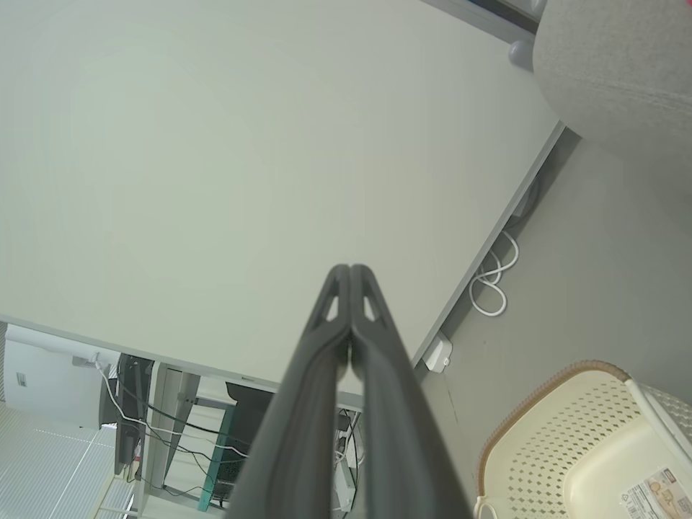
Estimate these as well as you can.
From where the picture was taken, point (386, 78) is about 0.634 m away.
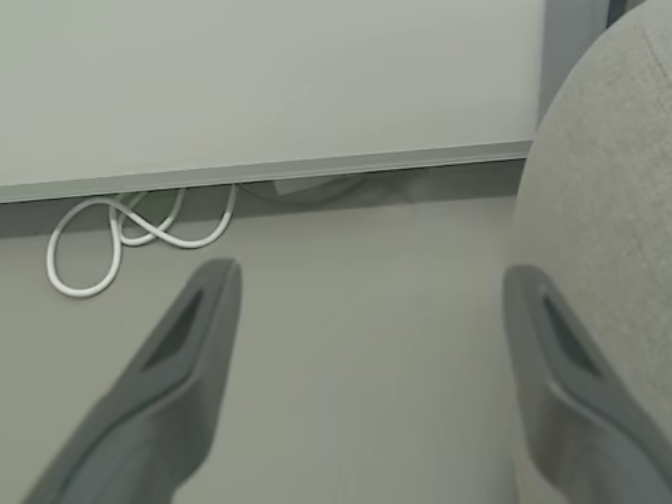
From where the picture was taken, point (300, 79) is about 0.608 m away.
